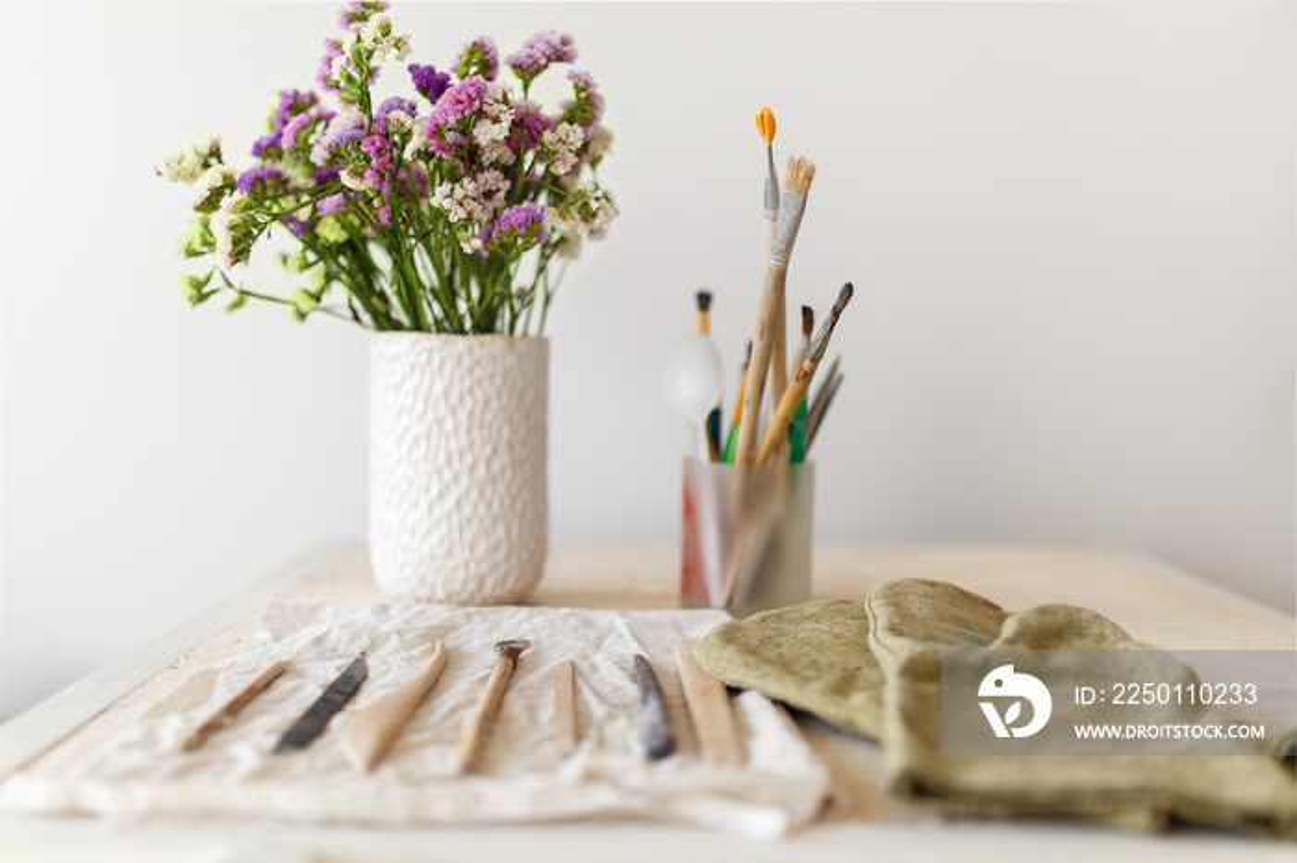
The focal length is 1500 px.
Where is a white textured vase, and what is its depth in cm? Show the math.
Pixel: (458, 467)
Edge pixels: (456, 336), (460, 604)
Size in the image = √((460 - 456)² + (604 - 336)²) = 268 px
True size ≈ 15.3 cm
Depth = focal length × true size / size in the image = 1500 × 15.3 / 268 = 85.6 cm
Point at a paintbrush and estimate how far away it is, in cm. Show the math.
Pixel: (771, 223)
Edge pixels: (764, 108), (779, 397)
Size in the image = √((779 - 764)² + (397 - 108)²) = 289 px
True size ≈ 16.6 cm
Depth = focal length × true size / size in the image = 1500 × 16.6 / 289 = 86.2 cm
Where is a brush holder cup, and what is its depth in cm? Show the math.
Pixel: (745, 536)
Edge pixels: (734, 615), (756, 465)
Size in the image = √((756 - 734)² + (615 - 465)²) = 152 px
True size ≈ 8.6 cm
Depth = focal length × true size / size in the image = 1500 × 8.6 / 152 = 84.9 cm
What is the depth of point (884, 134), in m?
1.080
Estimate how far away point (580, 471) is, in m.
1.106
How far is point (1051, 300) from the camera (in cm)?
109.6
